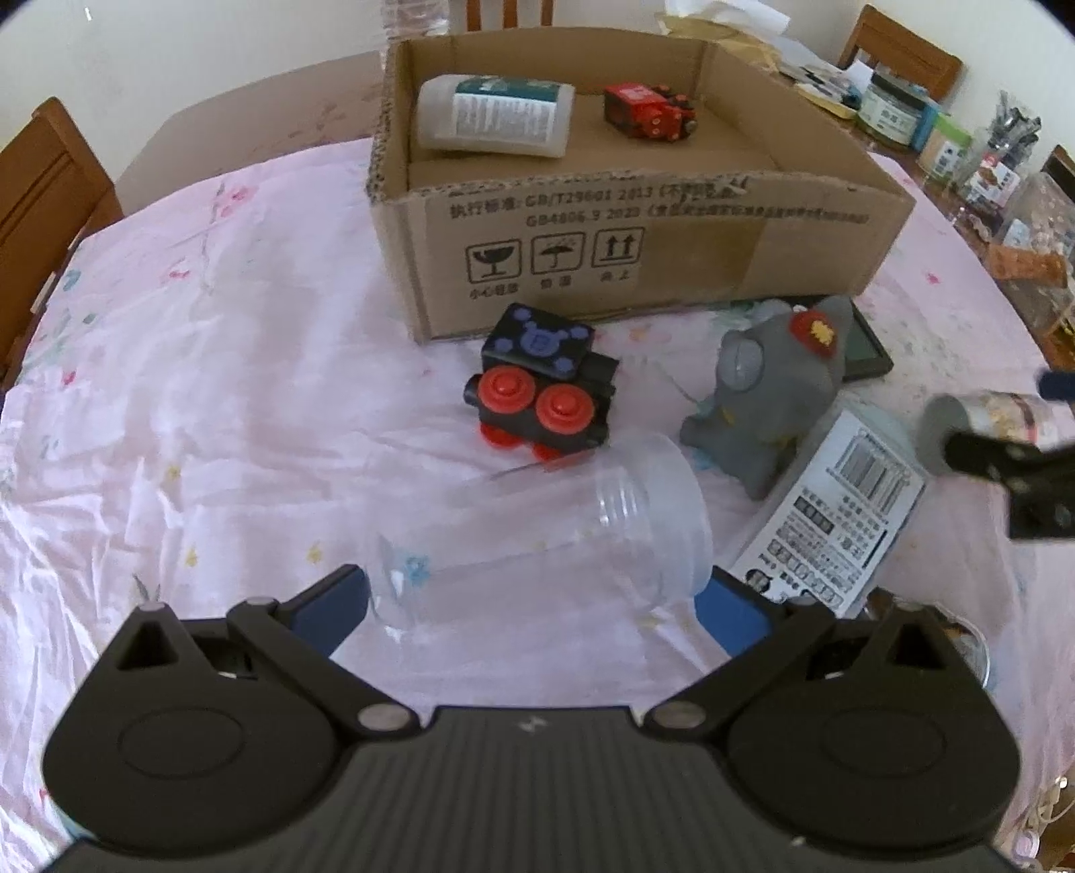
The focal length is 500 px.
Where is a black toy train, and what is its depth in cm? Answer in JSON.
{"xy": [543, 389], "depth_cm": 17.3}
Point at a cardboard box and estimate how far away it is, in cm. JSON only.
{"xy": [770, 201], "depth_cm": 16.7}
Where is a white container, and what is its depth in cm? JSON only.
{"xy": [464, 113], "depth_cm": 22.1}
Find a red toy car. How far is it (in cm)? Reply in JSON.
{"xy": [647, 113], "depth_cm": 26.3}
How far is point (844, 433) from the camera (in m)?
0.158
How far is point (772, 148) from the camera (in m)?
0.269
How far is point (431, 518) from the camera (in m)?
0.175
